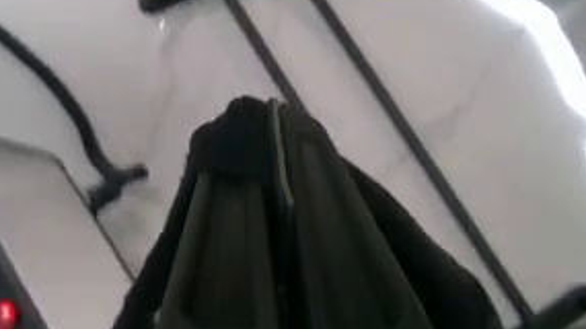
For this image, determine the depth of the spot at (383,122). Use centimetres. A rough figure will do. 108 cm
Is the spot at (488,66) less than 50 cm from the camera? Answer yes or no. no
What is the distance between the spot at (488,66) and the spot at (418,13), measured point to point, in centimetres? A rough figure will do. 15 cm
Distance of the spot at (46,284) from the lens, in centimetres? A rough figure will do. 61 cm
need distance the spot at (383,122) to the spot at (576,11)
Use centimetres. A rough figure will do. 43 cm
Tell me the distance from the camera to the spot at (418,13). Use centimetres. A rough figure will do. 116 cm
